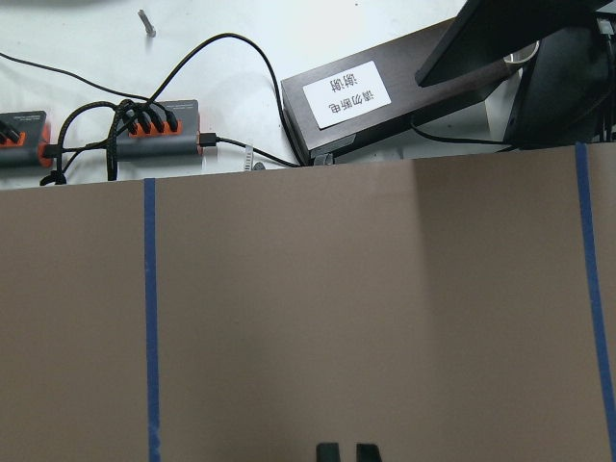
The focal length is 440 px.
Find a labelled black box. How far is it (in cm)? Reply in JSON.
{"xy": [385, 96], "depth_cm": 45.8}
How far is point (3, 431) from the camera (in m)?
0.386
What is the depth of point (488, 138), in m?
0.519
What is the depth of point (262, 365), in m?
0.393
